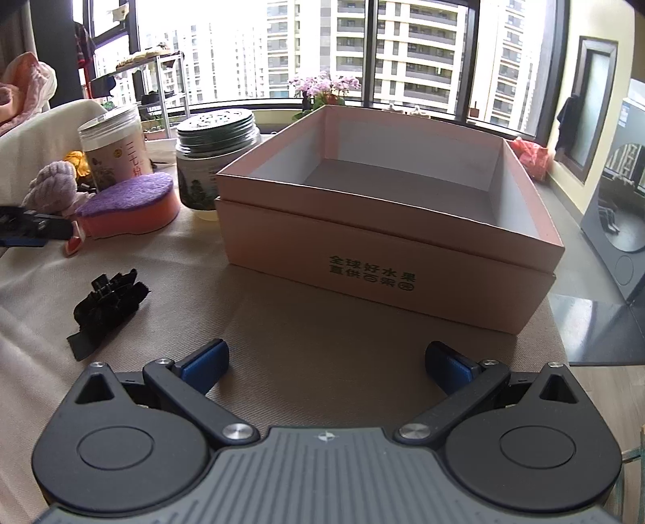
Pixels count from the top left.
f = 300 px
**Depth estimate for point (534, 115), please. No need to be exact.**
Measured from the camera, point (534, 115) is 1640 mm away.

**Can you see whether point (254, 44) or point (305, 144) is farther from the camera?**
Of the pair point (254, 44) and point (305, 144), the one farther out is point (254, 44).

**So is point (470, 446) further from the camera than 30 mm, would you say? (yes/no)**
Yes

**Find the depth of point (265, 396). No need to be exact.**
From the lens, point (265, 396) is about 130 mm away.

**How far does the camera sit from point (130, 238)? No need to be exact.**
From the lens, point (130, 238) is about 224 mm away.

**what depth is point (465, 98) at
No need to be exact.**
Seen from the camera, point (465, 98) lies at a depth of 1684 mm.

